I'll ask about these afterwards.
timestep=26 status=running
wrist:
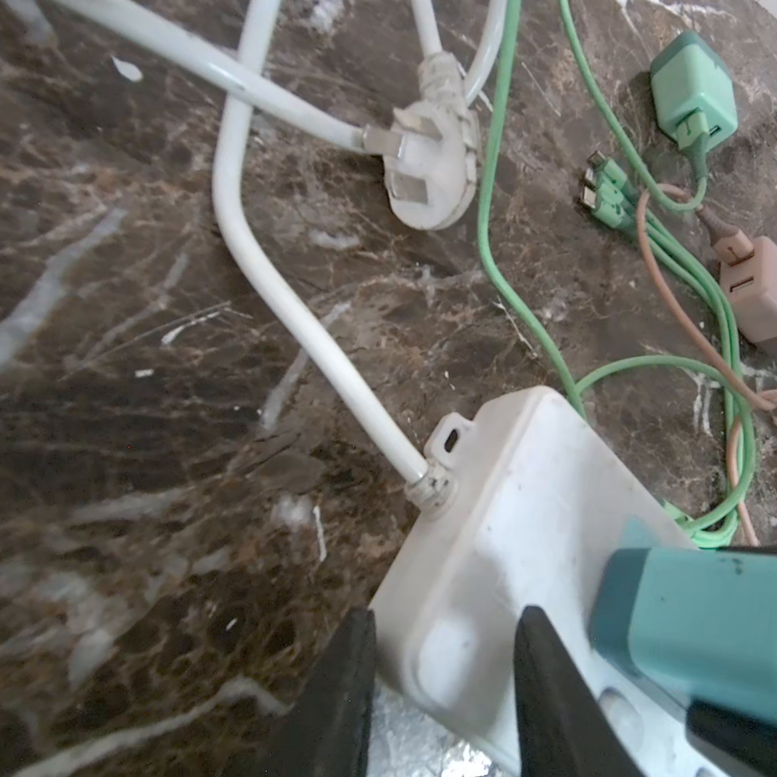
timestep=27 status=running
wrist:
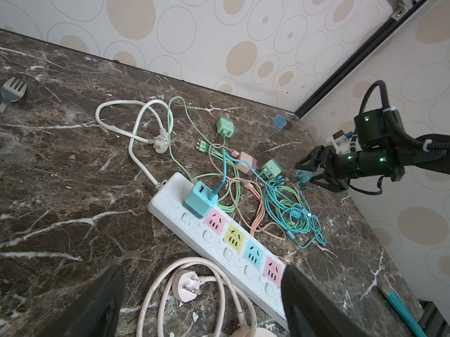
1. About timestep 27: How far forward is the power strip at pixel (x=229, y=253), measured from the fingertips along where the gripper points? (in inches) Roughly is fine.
Close to 6 in.
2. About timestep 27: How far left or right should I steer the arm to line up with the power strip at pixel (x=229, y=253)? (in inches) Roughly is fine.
2 in to the right, roughly.
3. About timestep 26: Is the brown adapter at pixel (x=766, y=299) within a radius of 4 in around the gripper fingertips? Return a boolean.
false
